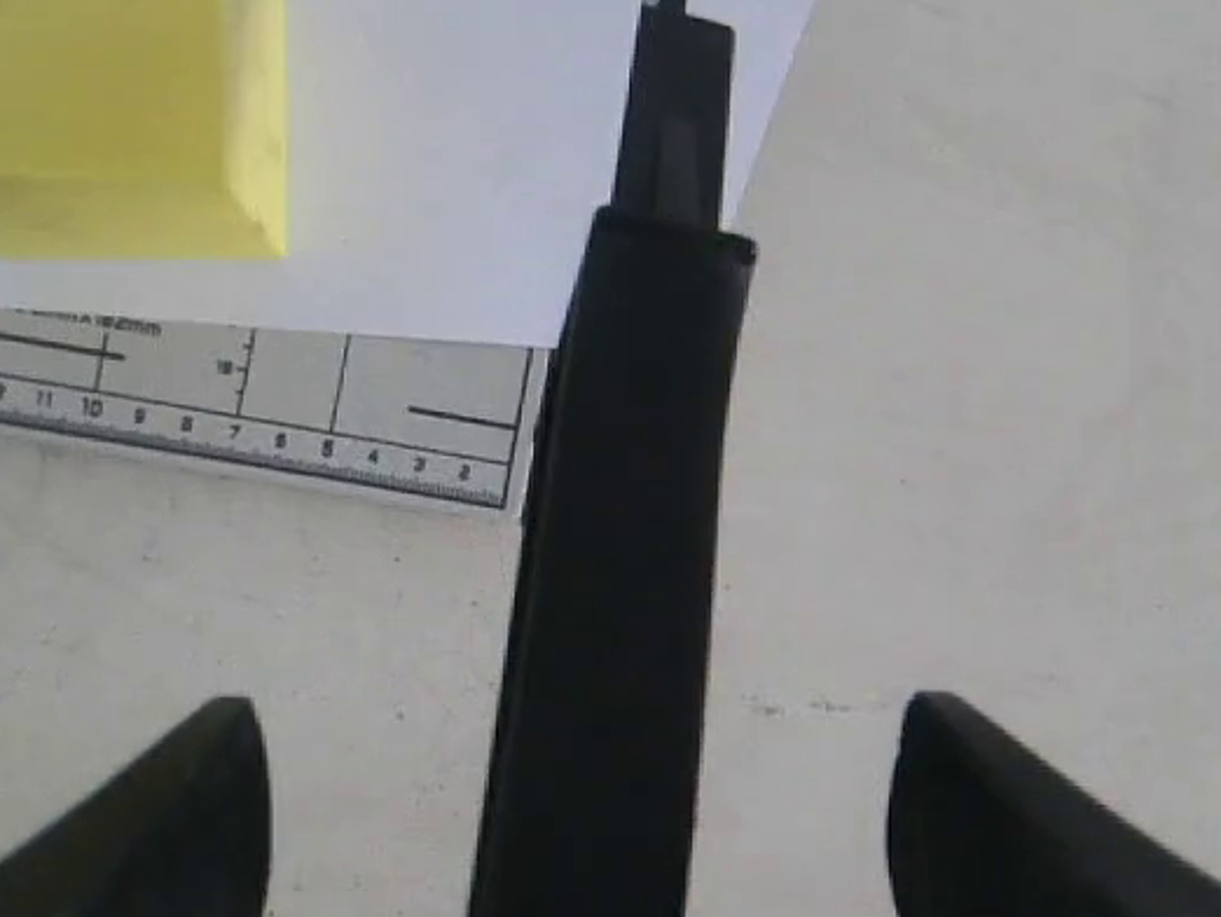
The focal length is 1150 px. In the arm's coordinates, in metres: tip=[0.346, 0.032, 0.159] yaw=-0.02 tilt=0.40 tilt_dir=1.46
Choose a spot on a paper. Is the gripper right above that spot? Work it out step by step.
Paper: pixel (459, 85)
Spot straight below the gripper: (543, 623)
Gap right in the picture ≈ -0.022 m
Gap up in the picture ≈ 0.121 m
Picture right, in the arm's axes = (cos(yaw), sin(yaw)) = (cos(-0.02), sin(-0.02)) = (1.000, -0.020)
Picture up, in the arm's axes = (-sin(yaw), cos(yaw)) = (0.020, 1.000)
Move = gap right × picture right + gap up × picture up = -0.022 × (1.000, -0.020) + 0.121 × (0.020, 1.000) = (-0.020, 0.121) m
Target = tip + move = (0.346, 0.032) + (-0.020, 0.121) = (0.326, 0.153) m
Distance to move = √((-0.020)² + 0.121²) = 0.123 m
Lined up (within 0.02 m)? 0.123 ≥ 0.02, so no
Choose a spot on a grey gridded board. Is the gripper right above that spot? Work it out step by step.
Grey gridded board: pixel (375, 417)
Spot straight below the gripper: (543, 623)
Gap right in the picture ≈ -0.038 m
Gap up in the picture ≈ 0.047 m
Picture right, in the arm's axes = (cos(yaw), sin(yaw)) = (cos(-0.02), sin(-0.02)) = (1.000, -0.020)
Picture up, in the arm's axes = (-sin(yaw), cos(yaw)) = (0.020, 1.000)
Move = gap right × picture right + gap up × picture up = -0.038 × (1.000, -0.020) + 0.047 × (0.020, 1.000) = (-0.037, 0.048) m
Target = tip + move = (0.346, 0.032) + (-0.037, 0.048) = (0.309, 0.080) m
Distance to move = √((-0.037)² + 0.048²) = 0.061 m
Lined up (within 0.02 m)? 0.061 ≥ 0.02, so no
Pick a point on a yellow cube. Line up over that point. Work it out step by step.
Yellow cube: pixel (54, 106)
Spot straight below the gripper: (543, 623)
Gap right in the picture ≈ -0.084 m
Gap up in the picture ≈ 0.091 m
Picture right, in the arm's axes = (cos(yaw), sin(yaw)) = (cos(-0.02), sin(-0.02)) = (1.000, -0.020)
Picture up, in the arm's axes = (-sin(yaw), cos(yaw)) = (0.020, 1.000)
Move = gap right × picture right + gap up × picture up = -0.084 × (1.000, -0.020) + 0.091 × (0.020, 1.000) = (-0.082, 0.093) m
Target = tip + move = (0.346, 0.032) + (-0.082, 0.093) = (0.264, 0.125) m
Distance to move = √((-0.082)² + 0.093²) = 0.124 m
Lined up before the move (within 0.02 m)? 0.124 ≥ 0.02, so no
